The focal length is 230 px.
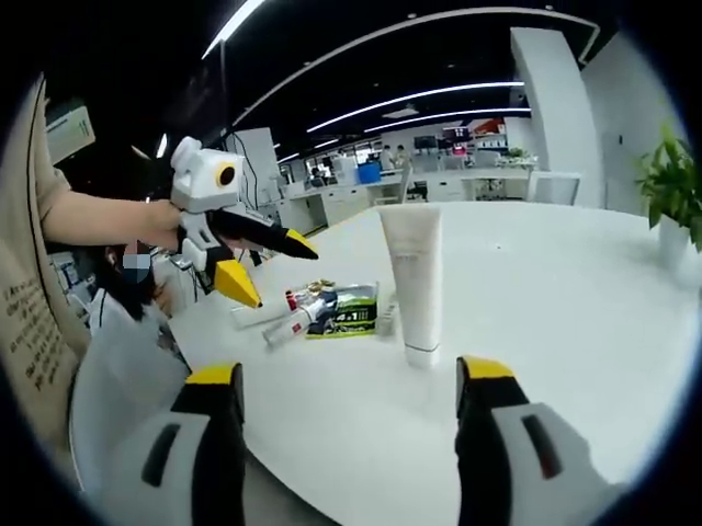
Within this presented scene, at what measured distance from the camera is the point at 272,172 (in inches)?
173.08

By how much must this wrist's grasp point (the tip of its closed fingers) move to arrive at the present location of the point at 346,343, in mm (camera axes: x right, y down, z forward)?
(-16, 66, 198)

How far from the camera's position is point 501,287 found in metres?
0.34

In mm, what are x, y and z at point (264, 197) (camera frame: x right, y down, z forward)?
(-1646, -1243, 4155)

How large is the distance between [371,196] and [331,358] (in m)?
2.71

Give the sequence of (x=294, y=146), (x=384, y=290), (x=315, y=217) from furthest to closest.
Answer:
(x=294, y=146) > (x=315, y=217) > (x=384, y=290)

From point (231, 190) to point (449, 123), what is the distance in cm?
621.9

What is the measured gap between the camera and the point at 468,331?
28.2cm

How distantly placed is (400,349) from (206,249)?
26.2 cm

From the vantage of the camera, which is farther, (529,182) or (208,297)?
(529,182)

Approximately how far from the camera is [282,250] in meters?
0.27

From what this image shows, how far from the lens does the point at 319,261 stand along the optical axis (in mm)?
670

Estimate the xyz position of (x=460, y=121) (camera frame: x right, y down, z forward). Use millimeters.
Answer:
(2824, -3596, 4588)

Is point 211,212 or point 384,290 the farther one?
point 384,290

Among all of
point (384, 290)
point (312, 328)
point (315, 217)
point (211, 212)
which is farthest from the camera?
point (315, 217)

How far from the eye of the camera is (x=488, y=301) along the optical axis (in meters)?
0.33

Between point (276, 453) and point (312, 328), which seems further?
point (312, 328)

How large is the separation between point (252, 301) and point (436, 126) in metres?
6.07

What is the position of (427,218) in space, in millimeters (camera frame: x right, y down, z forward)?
(66, -37, 187)

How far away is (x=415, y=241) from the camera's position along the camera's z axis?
199 mm

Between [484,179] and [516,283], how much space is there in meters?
2.12

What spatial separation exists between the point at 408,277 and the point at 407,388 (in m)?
0.13

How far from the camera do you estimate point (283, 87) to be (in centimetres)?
286.1

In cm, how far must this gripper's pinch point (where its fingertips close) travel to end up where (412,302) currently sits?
10.7

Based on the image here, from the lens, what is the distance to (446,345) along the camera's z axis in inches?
10.67

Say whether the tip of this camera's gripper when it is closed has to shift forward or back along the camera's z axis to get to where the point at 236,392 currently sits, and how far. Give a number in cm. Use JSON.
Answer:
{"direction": "back", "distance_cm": 5.0}

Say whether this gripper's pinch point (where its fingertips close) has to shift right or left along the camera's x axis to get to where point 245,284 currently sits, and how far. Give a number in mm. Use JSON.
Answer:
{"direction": "left", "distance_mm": 97}
